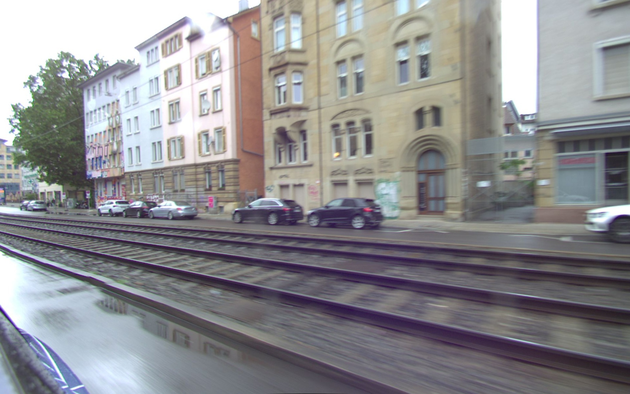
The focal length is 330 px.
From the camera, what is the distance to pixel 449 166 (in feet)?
53.7

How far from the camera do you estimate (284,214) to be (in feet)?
58.1

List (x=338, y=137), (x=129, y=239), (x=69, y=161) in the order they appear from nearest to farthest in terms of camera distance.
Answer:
(x=129, y=239) < (x=338, y=137) < (x=69, y=161)

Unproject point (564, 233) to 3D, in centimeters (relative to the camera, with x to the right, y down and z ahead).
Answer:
(888, 128, 1142)

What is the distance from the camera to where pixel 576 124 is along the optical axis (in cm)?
1297

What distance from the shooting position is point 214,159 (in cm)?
2756

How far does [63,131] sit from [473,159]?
5384 cm

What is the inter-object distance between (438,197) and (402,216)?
6.60 feet

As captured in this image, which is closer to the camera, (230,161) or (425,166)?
(425,166)

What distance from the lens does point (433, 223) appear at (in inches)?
589

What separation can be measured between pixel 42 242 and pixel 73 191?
61.0 m

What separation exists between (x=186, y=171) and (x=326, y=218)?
18.8 m

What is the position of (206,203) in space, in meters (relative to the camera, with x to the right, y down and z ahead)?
(-9.10, 0.62, 28.80)

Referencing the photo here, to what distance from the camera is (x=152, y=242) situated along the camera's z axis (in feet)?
31.7

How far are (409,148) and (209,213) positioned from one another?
51.2ft

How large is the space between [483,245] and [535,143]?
379 inches

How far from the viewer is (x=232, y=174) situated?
26241 millimetres

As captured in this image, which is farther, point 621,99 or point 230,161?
point 230,161

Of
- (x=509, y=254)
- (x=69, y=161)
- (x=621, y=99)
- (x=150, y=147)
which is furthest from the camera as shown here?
(x=69, y=161)

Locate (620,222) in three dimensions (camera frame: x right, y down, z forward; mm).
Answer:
(8985, 737, 9472)

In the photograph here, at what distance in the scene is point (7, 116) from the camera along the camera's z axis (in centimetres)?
4710

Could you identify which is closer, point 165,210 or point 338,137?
point 338,137

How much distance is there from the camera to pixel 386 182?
18105 mm
